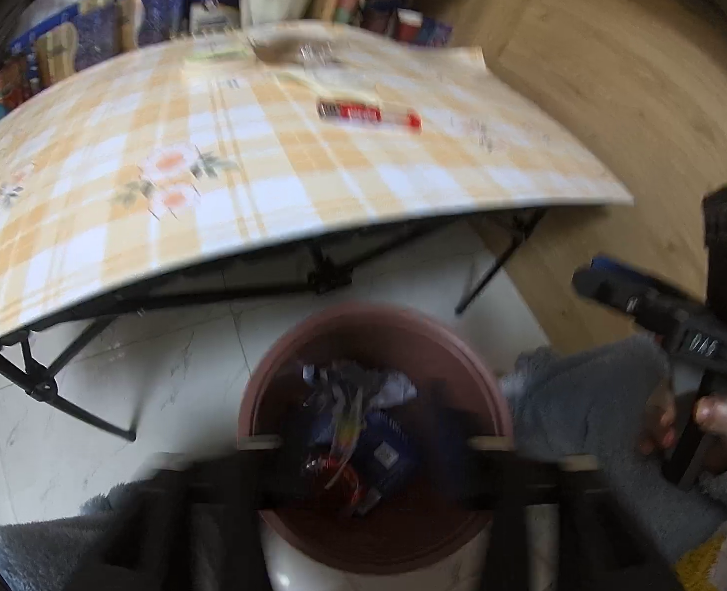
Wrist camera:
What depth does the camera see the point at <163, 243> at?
Around 11.2 cm.
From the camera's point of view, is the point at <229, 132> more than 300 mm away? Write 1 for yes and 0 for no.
0
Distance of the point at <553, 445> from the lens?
Around 28.9 cm.
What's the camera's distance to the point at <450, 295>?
Around 80.0 cm.
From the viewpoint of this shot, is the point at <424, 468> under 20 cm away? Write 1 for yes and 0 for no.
0
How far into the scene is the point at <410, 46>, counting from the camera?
Around 52.9 cm.
